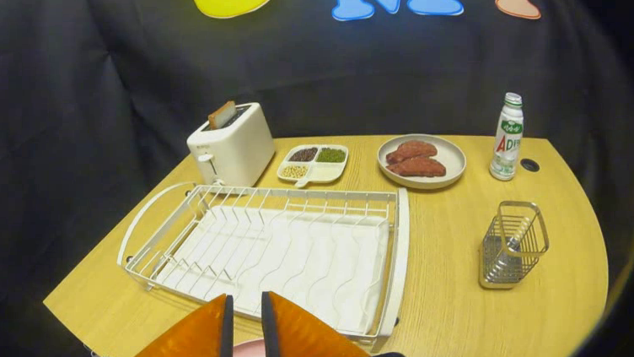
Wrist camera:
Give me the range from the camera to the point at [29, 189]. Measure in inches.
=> roughly 19.2 in
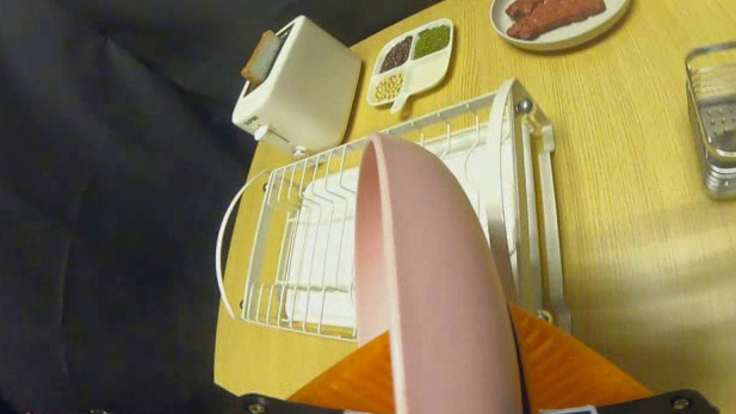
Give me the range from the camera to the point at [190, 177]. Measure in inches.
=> roughly 38.8 in
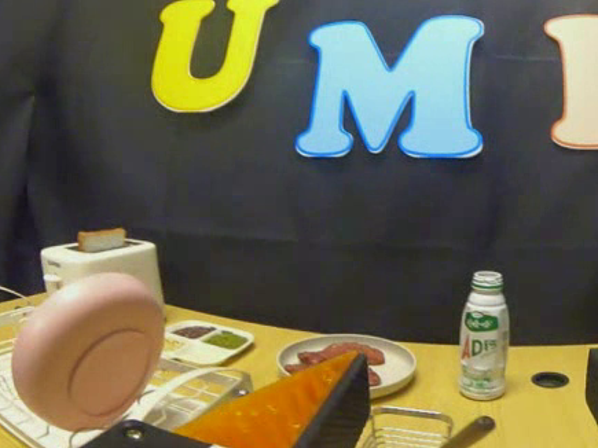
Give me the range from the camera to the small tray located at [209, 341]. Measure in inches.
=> roughly 27.3 in
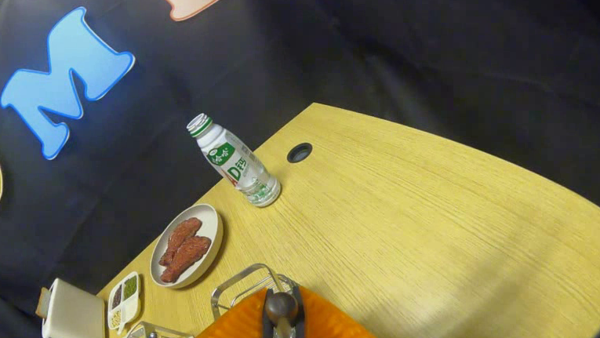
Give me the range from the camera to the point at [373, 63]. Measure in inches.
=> roughly 25.2 in
